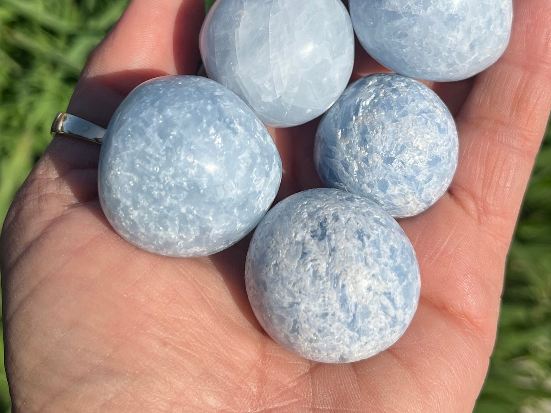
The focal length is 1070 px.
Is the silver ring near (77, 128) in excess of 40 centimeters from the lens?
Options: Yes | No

No

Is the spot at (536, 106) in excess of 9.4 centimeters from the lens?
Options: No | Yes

Yes

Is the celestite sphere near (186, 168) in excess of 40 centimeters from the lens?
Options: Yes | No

No

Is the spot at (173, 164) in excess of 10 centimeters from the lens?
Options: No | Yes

Yes

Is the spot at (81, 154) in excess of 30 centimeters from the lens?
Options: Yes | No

No

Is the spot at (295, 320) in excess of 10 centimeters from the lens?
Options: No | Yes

Yes

